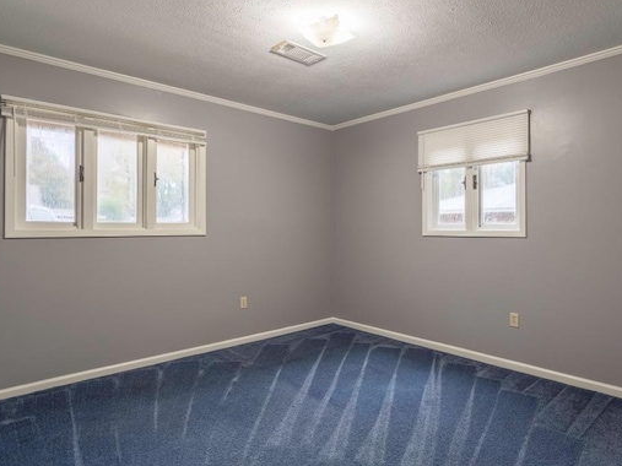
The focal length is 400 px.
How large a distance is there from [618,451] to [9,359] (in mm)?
3882

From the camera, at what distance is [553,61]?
294 centimetres

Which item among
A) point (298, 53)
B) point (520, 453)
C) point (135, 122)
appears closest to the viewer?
point (520, 453)

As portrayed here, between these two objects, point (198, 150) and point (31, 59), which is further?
point (198, 150)

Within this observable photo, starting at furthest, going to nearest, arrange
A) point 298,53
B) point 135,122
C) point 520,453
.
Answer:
point 135,122 → point 298,53 → point 520,453

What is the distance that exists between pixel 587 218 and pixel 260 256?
3.01 meters

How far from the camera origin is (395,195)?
430cm

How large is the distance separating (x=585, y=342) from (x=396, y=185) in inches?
88.0

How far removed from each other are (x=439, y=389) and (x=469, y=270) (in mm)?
1170

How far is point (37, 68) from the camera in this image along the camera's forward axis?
3.09m

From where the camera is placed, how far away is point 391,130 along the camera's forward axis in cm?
432

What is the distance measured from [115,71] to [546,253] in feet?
12.3

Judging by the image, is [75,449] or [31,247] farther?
[31,247]

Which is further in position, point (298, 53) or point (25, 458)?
point (298, 53)

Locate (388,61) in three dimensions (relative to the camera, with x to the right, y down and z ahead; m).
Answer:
(0.59, -1.30, 3.02)

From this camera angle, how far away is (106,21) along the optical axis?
2.57 metres

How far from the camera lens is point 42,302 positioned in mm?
3129

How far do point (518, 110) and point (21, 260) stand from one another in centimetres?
399

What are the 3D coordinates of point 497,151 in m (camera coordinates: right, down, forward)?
(1.62, -0.71, 3.38)

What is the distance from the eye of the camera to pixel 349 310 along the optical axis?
15.9ft

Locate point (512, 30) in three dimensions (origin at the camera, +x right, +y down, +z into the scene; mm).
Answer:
(1296, -1307, 2495)

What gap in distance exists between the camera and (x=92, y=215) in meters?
3.35

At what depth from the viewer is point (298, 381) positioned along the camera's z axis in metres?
3.15
